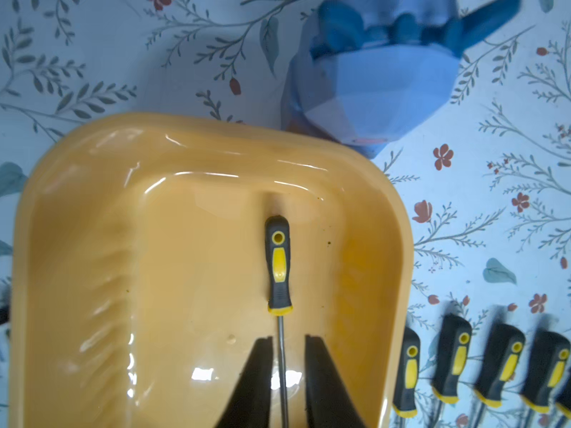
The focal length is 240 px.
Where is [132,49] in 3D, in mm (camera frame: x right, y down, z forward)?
(-94, -95, 147)

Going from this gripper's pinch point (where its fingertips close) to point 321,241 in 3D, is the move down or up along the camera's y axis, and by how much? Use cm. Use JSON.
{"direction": "up", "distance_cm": 3.2}

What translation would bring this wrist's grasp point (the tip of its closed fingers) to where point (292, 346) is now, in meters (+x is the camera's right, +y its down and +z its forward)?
(0.005, 0.039, 0.078)

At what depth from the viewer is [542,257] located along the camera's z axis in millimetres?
191

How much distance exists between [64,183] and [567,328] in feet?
1.170

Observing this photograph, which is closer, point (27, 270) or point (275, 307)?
point (27, 270)

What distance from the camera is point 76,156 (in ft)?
0.308

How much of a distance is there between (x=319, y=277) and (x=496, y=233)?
142 millimetres

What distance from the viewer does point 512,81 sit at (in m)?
0.174

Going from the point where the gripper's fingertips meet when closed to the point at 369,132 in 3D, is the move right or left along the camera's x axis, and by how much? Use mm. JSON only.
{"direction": "right", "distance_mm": 29}

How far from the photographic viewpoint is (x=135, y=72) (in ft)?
0.486

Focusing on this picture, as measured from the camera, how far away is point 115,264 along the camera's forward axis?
14.6 centimetres

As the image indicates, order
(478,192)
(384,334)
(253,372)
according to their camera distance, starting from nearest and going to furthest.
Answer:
(253,372), (384,334), (478,192)

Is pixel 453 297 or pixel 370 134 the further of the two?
pixel 453 297

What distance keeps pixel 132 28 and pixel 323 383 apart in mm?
199

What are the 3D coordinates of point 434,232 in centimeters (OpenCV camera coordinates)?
(11.1, 1.3, 17.9)

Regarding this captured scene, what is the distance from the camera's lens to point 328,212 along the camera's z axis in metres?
0.165

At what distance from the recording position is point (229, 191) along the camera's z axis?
15.9 centimetres

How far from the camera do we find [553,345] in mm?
184

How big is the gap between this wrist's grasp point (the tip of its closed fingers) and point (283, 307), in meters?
0.062

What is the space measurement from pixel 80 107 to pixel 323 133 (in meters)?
0.152

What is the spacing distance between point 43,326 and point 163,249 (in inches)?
2.55

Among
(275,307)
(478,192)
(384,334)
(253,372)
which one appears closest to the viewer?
(253,372)

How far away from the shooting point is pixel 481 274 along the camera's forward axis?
187mm

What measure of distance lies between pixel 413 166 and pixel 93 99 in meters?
0.214

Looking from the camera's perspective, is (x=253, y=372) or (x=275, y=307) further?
(x=275, y=307)

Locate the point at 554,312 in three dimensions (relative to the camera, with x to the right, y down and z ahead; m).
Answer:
(0.221, 0.075, 0.197)
